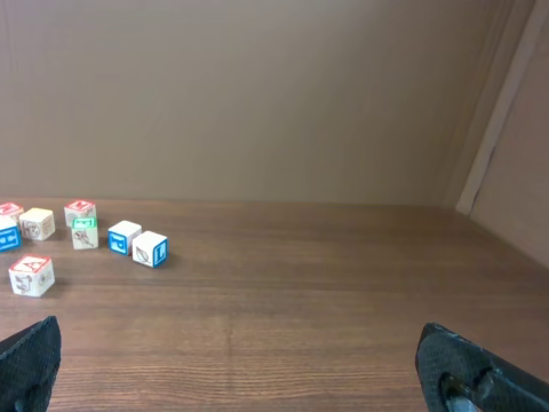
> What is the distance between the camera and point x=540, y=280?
Its depth is about 0.531 m.
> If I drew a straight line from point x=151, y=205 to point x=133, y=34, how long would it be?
It's about 0.253 m.
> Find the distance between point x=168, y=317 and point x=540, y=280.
Close to 0.492 m.
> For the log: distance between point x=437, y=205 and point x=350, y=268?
They're about 0.334 m apart.
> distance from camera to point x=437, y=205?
Depth: 0.739 m.
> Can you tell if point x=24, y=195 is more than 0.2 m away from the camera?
yes
